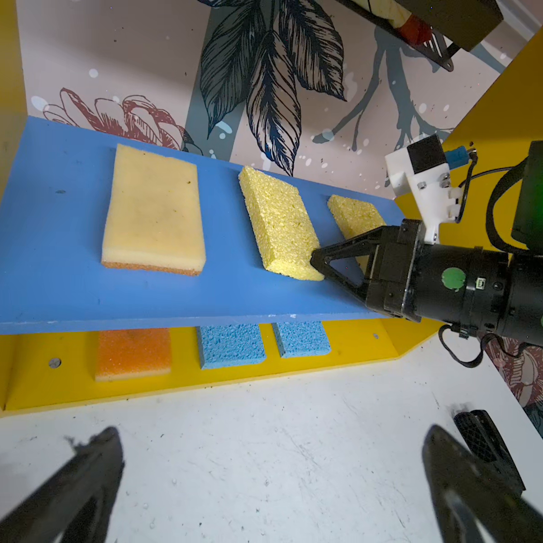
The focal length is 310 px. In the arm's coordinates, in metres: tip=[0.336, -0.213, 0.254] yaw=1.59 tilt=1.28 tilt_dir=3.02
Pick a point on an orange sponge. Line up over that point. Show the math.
Orange sponge: pixel (132, 351)
Going straight down, the gripper lands at: (145, 536)
Offset right in the image ≈ -0.051 m
Offset up in the image ≈ 0.127 m
Image right, in the arm's axes = (cos(yaw), sin(yaw)) = (cos(1.59), sin(1.59)) = (-0.019, 1.000)
Image up, in the arm's axes = (-sin(yaw), cos(yaw)) = (-1.000, -0.019)
Move = offset right · image right + offset up · image up = -0.051 · (-0.019, 1.000) + 0.127 · (-1.000, -0.019) = (-0.126, -0.053) m
New position = tip + move = (0.336, -0.213) + (-0.126, -0.053) = (0.210, -0.266) m
Length of the move = √((-0.126)² + (-0.053)²) = 0.137 m
Lined up before moving (within 0.02 m)? 0.137 ≥ 0.02, so no
